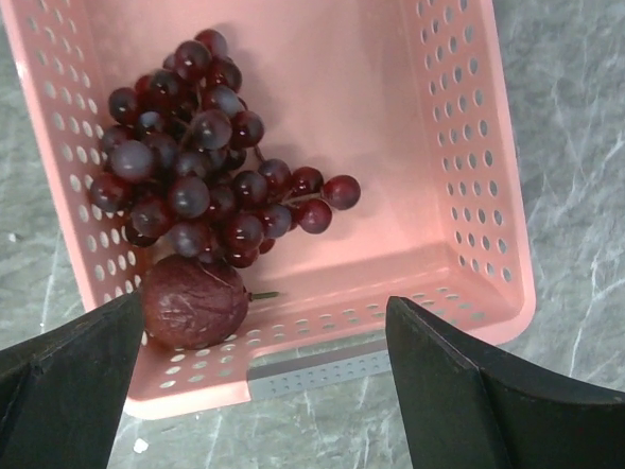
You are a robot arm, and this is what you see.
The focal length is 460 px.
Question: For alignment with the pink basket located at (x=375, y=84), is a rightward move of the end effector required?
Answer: Yes.

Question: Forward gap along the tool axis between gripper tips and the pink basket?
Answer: 0.179 meters.

